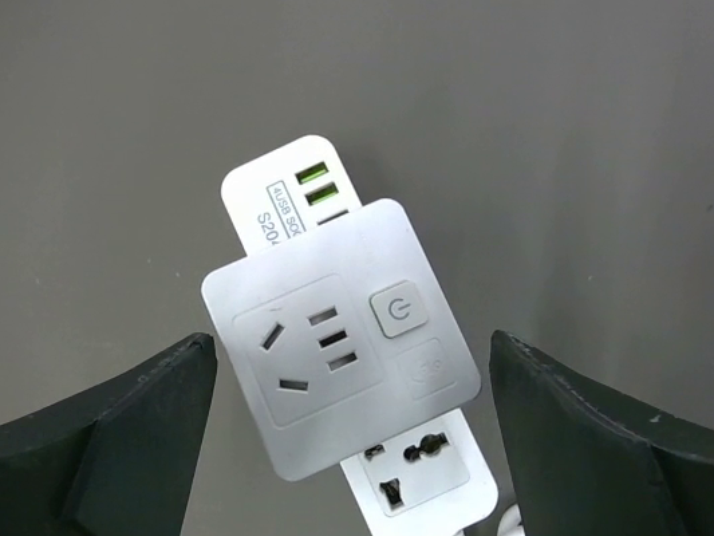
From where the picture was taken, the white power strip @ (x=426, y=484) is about 188 mm away.
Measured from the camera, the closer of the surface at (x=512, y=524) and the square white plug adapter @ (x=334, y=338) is the square white plug adapter @ (x=334, y=338).
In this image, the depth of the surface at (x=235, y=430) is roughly 222 mm.
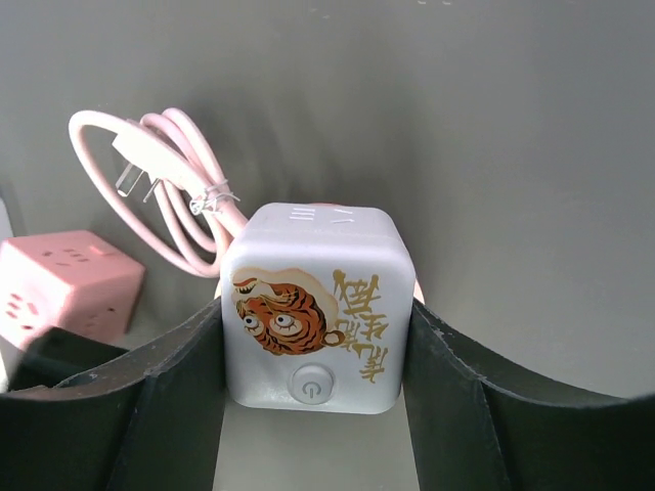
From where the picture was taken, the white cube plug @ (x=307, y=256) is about 112 mm away.
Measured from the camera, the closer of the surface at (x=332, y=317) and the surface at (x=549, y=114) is the surface at (x=332, y=317).
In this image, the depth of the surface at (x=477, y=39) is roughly 192 mm.
